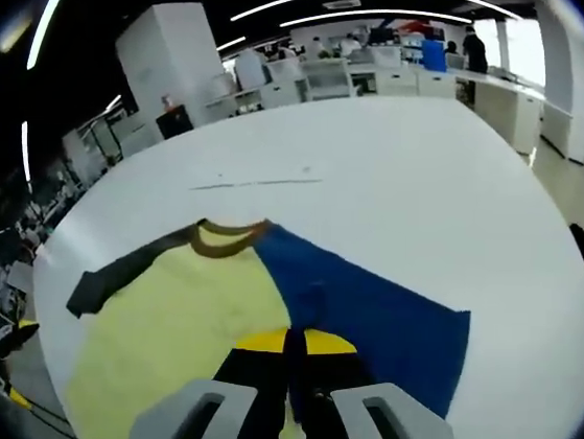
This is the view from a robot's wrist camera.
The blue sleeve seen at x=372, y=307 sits 7 in from the camera.
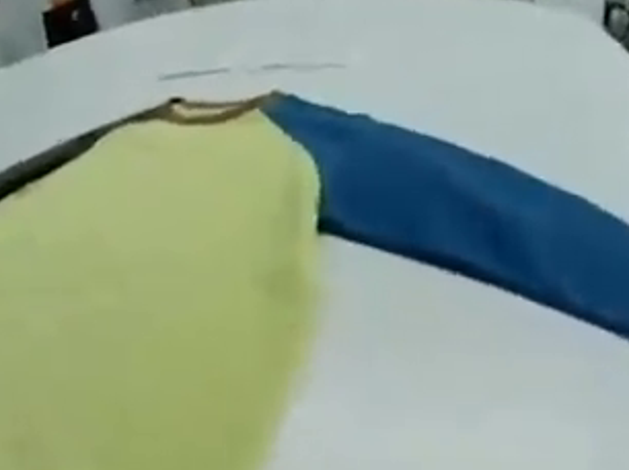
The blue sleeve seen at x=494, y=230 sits 10 in from the camera.
